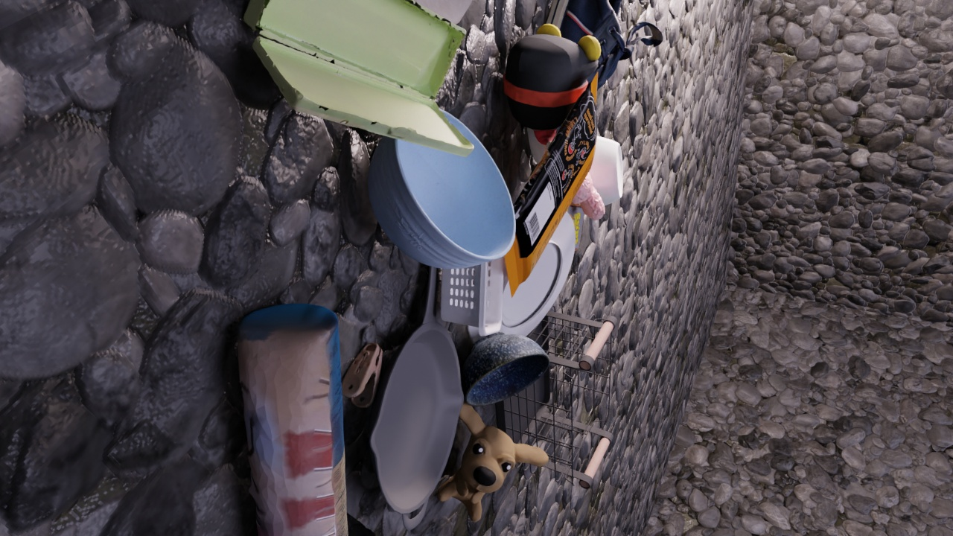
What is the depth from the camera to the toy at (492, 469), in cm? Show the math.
Edges: (461, 408), (548, 462)
Physical size parallel to the image plane ≈ 12.6 cm
Size in pixels = √((548 − 461)² + (462 − 408)²) = 102 px
Focal length ≈ 680 px
Depth = focal length × physical size / size in pixels = 680 × 12.6 / 102 = 84.0 cm
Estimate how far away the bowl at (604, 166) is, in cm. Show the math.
Edges: (605, 137), (604, 204)
Physical size parallel to the image plane ≈ 10.1 cm
Size in pixels = √((605 − 604)² + (204 − 137)²) = 67 px
Depth = focal length × physical size / size in pixels = 680 × 10.1 / 67 = 102.5 cm
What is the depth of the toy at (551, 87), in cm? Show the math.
Edges: (590, 35), (522, 126)
Physical size parallel to the image plane ≈ 13.0 cm
Size in pixels = √((590 − 522)² + (126 − 35)²) = 114 px
Depth = focal length × physical size / size in pixels = 680 × 13.0 / 114 = 77.5 cm
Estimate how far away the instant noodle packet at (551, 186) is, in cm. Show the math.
Edges: (595, 81), (511, 292)
Physical size parallel to the image plane ≈ 25.6 cm
Size in pixels = √((595 − 511)² + (292 − 81)²) = 227 px
Depth = focal length × physical size / size in pixels = 680 × 25.6 / 227 = 76.7 cm
